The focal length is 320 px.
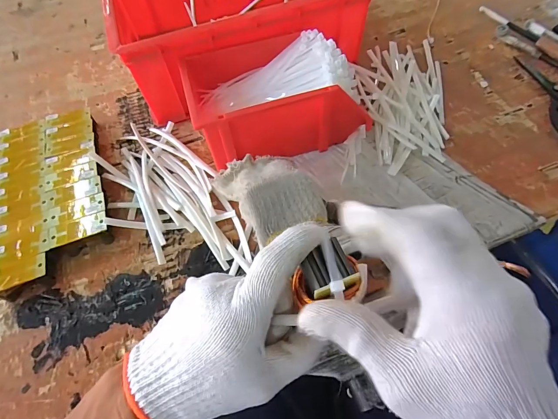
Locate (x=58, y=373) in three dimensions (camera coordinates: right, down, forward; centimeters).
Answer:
(-24.5, 18.2, 35.8)

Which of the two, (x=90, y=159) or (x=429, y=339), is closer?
(x=429, y=339)

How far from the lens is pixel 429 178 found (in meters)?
0.47

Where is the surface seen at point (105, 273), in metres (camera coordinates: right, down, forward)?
(-0.224, 0.083, 0.415)

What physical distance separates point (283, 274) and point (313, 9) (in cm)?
45.7

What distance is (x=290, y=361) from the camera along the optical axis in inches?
8.29

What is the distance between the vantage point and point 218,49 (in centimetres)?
48.0

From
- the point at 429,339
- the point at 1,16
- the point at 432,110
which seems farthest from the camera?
the point at 1,16

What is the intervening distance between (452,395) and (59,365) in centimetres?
40.0

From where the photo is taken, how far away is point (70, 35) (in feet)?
2.43

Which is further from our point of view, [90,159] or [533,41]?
[533,41]

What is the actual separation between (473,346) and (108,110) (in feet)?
2.11

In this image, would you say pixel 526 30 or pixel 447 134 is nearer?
pixel 447 134

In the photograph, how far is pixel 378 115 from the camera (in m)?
0.52

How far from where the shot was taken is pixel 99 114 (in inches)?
22.85

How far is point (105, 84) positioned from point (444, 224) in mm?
682

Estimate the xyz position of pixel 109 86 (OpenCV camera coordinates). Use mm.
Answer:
(-335, -241, 632)

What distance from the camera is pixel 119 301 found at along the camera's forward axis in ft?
1.29

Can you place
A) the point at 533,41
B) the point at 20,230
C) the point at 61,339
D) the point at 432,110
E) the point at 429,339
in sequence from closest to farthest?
1. the point at 429,339
2. the point at 61,339
3. the point at 20,230
4. the point at 432,110
5. the point at 533,41

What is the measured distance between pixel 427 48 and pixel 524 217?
39.7 cm

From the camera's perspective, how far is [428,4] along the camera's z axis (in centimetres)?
74.4

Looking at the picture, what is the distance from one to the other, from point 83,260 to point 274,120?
31.6cm

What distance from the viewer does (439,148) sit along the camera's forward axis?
0.49 m
